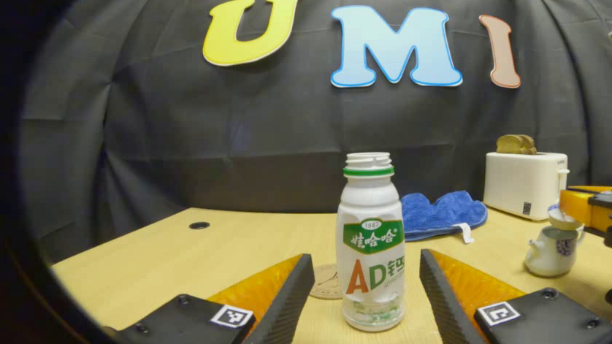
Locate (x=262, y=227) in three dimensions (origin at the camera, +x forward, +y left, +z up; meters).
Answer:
(0.541, 0.108, -0.150)

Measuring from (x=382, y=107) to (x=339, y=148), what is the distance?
15.8 centimetres

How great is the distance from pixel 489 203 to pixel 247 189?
648 millimetres

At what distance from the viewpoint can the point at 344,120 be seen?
1.822 feet

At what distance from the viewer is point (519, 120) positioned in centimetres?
45.9

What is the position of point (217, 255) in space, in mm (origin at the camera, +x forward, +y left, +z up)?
(396, 175, -178)

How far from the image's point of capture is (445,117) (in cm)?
50.5

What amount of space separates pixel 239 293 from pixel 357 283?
0.107 meters

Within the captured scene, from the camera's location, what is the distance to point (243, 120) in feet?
1.964

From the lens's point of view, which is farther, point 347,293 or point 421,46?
point 421,46

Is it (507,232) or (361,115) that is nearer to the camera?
(507,232)

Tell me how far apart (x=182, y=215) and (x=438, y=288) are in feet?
2.367

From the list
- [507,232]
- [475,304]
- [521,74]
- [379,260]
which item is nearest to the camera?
[475,304]

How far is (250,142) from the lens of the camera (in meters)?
0.604

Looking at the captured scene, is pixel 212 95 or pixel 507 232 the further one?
pixel 212 95

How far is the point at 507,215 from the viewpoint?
387 mm

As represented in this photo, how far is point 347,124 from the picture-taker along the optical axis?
55.6 cm

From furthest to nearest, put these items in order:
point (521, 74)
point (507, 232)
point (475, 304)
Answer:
point (521, 74), point (507, 232), point (475, 304)

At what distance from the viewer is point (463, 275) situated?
3.70 inches

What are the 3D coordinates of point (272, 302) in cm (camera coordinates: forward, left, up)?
(9.6, 2.0, -7.1)

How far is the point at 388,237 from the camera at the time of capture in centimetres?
15.8

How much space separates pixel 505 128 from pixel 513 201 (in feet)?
0.891

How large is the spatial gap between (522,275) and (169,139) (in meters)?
0.898
